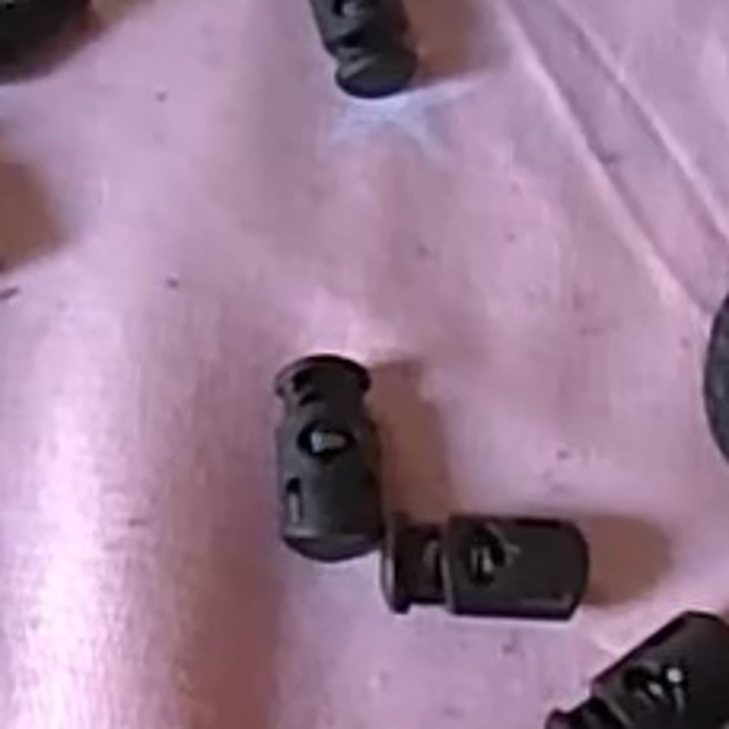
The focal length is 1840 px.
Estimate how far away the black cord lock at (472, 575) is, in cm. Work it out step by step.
Edges: (380, 562), (590, 573)
Actual span ≈ 2.9 cm
Span in pixels = √((590 - 380)² + (573 - 562)²) = 210 px
Distance = focal length × actual span / span in pixels = 1840 × 2.9 / 210 = 25.4 cm
